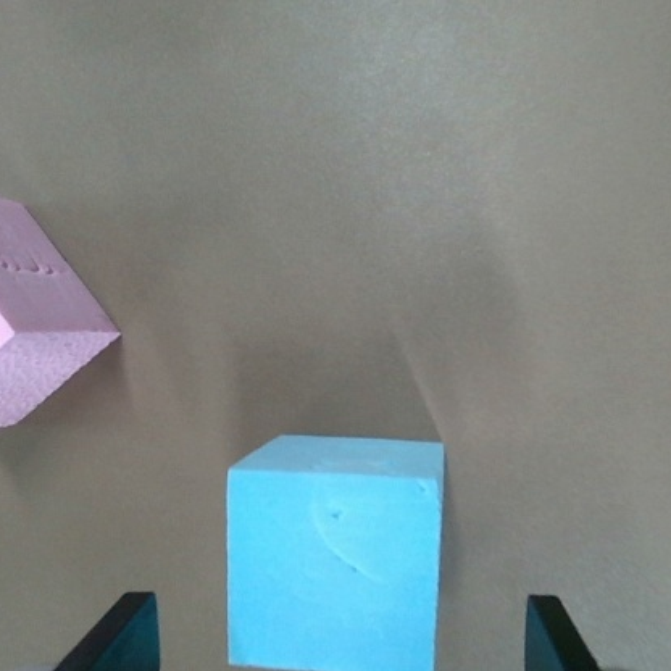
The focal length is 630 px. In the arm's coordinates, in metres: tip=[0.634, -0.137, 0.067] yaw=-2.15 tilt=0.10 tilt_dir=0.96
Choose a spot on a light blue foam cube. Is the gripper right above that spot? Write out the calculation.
Light blue foam cube: at (334, 516)
Going straight down, the gripper lands at: (349, 610)
Error right in the image ~ -0.003 m
Error up in the image ~ 0.027 m
Image right, in the arm's axes = (cos(yaw), sin(yaw)) = (cos(-2.15), sin(-2.15)) = (-0.547, -0.837)
Image up, in the arm's axes = (-sin(yaw), cos(yaw)) = (0.837, -0.547)
Move = error right * image right + error up * image up = -0.003 * (-0.547, -0.837) + 0.027 * (0.837, -0.547) = (0.024, -0.012) m
Goal = tip + move = (0.634, -0.137) + (0.024, -0.012) = (0.658, -0.149) m
Length of the move = sqrt(0.024**2 + (-0.012)**2) = 0.027 m
Lined up (within 0.02 m)? 0.027 >= 0.02, so no
